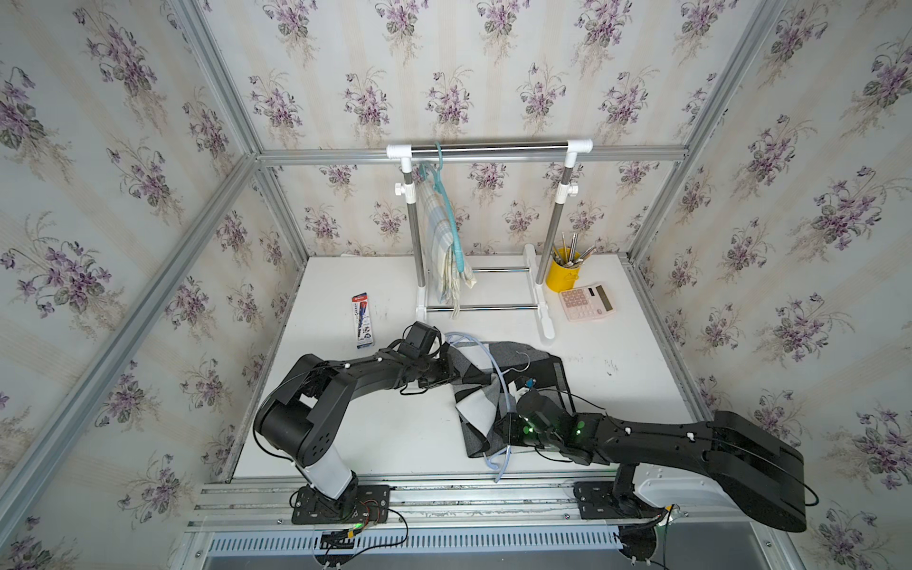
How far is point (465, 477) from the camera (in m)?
0.81
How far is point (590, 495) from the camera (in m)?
0.75
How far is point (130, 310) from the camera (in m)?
0.60
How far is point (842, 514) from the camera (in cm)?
62.1
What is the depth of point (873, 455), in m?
0.58
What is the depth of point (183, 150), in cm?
74.9
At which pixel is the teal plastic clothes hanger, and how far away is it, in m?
(437, 179), 0.795 m
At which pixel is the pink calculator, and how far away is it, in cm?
(592, 301), 108.0 cm
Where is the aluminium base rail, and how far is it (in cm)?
(489, 518), 73.7 cm
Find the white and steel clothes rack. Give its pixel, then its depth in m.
(566, 188), 0.817 m
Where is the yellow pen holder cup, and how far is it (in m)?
(558, 277), 1.085 m
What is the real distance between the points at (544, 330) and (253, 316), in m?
0.82
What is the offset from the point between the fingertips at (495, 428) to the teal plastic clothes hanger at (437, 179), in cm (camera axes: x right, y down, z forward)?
-13.6, -58.5, -3.8
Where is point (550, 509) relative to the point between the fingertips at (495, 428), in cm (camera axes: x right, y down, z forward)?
10.9, 13.8, -9.0
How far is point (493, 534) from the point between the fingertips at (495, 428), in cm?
20.8
